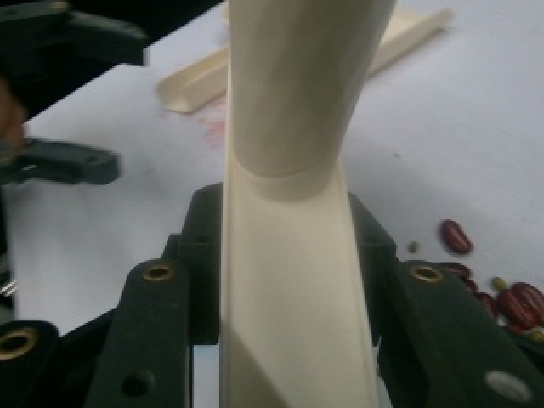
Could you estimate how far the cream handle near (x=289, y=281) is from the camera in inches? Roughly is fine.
About 3 in
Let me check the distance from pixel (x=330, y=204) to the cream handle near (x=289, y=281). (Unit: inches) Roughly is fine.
About 1 in
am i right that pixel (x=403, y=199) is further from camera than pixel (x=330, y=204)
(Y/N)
Y
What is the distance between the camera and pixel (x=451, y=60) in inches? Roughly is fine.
About 9 in
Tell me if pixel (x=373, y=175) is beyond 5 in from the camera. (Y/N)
Y
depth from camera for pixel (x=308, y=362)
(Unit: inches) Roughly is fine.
About 3 in
